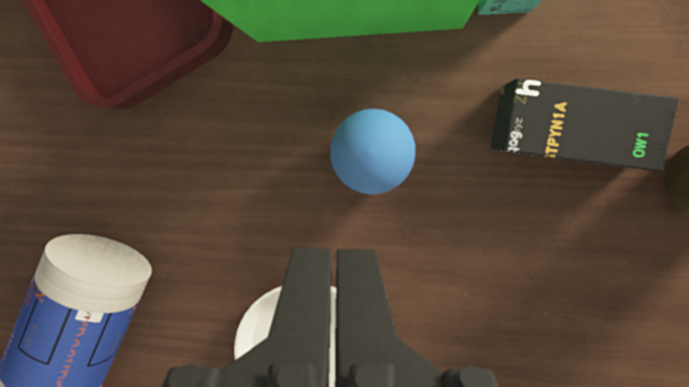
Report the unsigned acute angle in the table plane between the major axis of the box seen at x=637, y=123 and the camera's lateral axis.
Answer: 8°.
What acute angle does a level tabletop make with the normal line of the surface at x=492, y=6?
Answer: 0°.
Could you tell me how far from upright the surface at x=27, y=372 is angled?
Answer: 89°.
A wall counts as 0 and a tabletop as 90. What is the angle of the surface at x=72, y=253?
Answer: 0°.
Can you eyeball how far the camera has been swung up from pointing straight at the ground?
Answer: 9°.
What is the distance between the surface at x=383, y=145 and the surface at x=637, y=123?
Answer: 10.7 centimetres.
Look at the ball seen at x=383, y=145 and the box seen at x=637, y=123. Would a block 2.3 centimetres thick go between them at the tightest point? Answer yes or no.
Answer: Yes.
